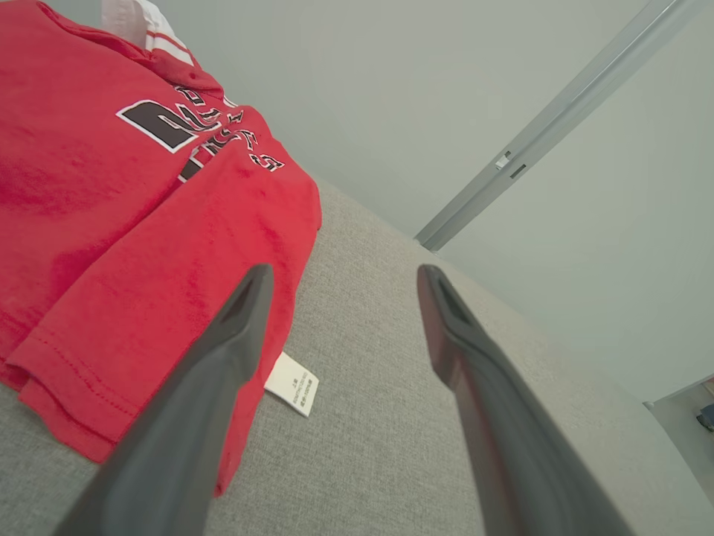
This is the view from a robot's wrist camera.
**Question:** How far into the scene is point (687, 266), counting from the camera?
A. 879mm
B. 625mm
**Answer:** A. 879mm

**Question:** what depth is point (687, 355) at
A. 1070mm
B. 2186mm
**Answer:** A. 1070mm

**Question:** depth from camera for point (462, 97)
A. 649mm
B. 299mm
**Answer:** A. 649mm

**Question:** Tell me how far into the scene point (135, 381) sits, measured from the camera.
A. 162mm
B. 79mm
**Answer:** A. 162mm

